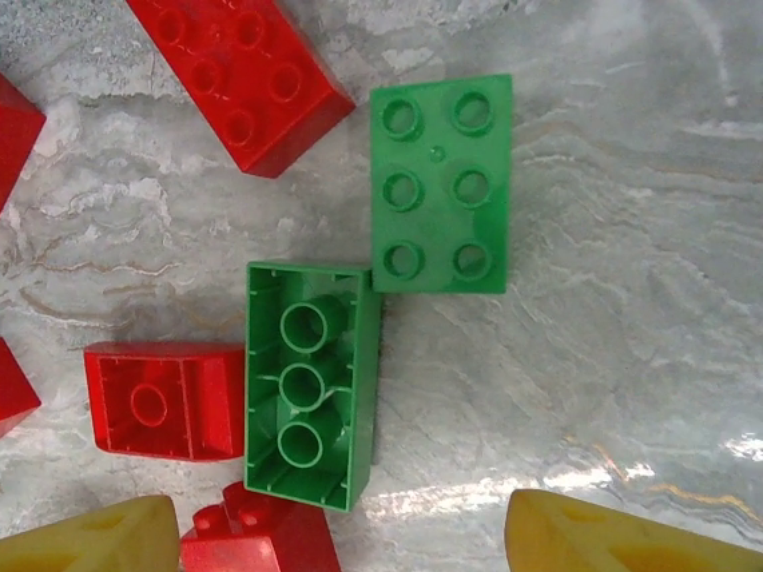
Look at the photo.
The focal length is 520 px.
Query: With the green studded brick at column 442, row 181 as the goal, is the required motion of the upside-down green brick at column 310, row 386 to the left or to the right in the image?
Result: Right
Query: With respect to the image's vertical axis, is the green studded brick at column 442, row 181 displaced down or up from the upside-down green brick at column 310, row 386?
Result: Up
